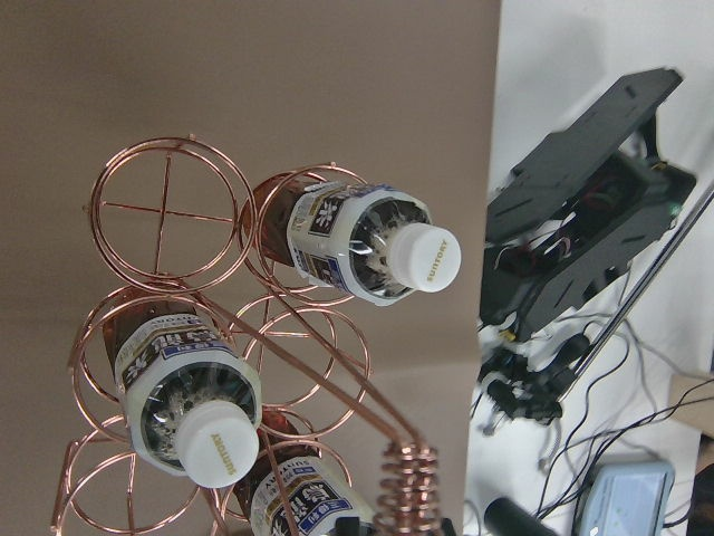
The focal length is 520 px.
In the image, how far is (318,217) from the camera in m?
0.33

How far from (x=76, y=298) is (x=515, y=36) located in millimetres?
706

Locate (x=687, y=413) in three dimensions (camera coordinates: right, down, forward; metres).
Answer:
(0.680, 0.294, 1.065)

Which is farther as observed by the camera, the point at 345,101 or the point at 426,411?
the point at 426,411

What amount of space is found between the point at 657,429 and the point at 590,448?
0.20 m

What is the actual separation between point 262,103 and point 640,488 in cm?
104.8

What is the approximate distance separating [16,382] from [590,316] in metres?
0.87

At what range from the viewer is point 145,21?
482 millimetres

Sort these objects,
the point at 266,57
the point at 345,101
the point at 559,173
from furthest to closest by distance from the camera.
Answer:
1. the point at 559,173
2. the point at 345,101
3. the point at 266,57

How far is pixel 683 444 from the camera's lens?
1107mm

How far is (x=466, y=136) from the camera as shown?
65.4cm

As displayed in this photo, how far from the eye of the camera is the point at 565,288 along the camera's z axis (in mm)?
672

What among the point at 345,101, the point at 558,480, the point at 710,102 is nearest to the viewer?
the point at 345,101

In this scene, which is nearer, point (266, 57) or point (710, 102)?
point (266, 57)

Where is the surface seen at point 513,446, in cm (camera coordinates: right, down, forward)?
(26.9, 30.1, 89.3)

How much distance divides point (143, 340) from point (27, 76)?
11.78 inches

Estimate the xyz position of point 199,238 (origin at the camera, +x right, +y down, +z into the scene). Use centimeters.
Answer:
(-16.1, -3.3, 52.6)

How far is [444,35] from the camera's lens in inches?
24.53

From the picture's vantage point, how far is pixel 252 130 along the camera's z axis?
0.54 metres

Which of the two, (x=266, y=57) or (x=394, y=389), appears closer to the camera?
(x=266, y=57)

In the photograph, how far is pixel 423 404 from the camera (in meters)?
0.67

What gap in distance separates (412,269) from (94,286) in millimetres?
348

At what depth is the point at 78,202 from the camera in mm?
475
